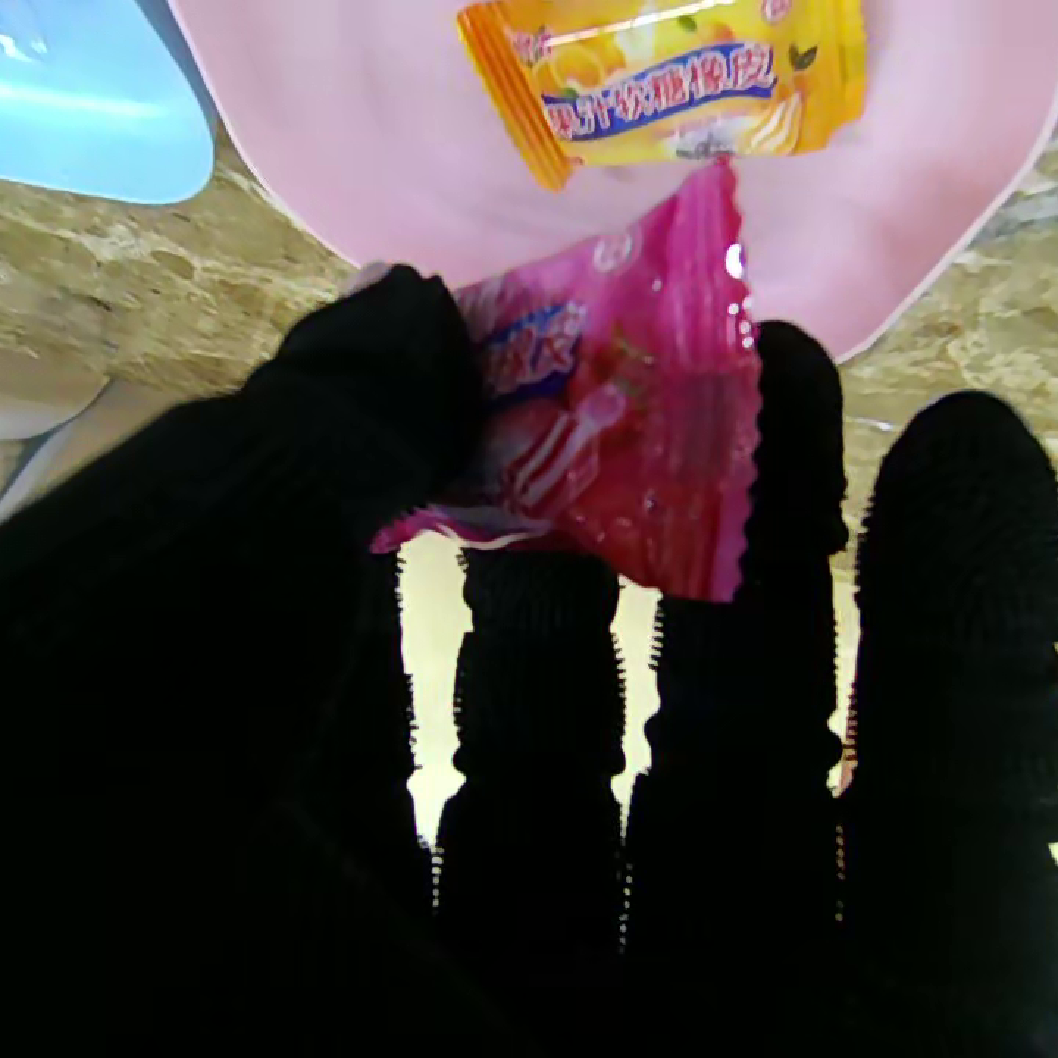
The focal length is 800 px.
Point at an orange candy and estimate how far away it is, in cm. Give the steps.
Position in the image: (666, 80)
Edges: (488, 95), (863, 95)
Size in pixels = 863 - 488 = 375 px
True size ≈ 6.5 cm
Distance = focal length · true size / size in pixels = 800 · 6.5 / 375 = 13.9 cm
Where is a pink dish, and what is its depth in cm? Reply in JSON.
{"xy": [365, 149], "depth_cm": 17.3}
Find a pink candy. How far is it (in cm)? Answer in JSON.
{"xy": [623, 428], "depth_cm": 8.1}
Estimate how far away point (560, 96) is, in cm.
14.8
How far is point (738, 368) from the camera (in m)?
0.074
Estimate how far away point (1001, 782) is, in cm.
8.2
